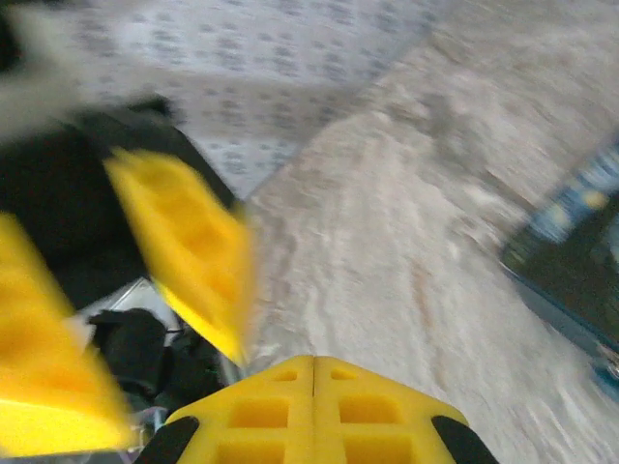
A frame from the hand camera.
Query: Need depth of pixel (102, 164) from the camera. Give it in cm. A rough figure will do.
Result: 13 cm.
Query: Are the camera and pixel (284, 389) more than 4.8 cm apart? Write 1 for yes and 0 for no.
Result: 1
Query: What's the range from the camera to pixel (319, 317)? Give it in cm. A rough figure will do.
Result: 41 cm.
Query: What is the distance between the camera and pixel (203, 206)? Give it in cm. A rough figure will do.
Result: 11 cm.
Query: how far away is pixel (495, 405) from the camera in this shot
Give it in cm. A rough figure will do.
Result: 27 cm.
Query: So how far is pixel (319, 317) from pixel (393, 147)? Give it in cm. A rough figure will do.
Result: 24 cm.
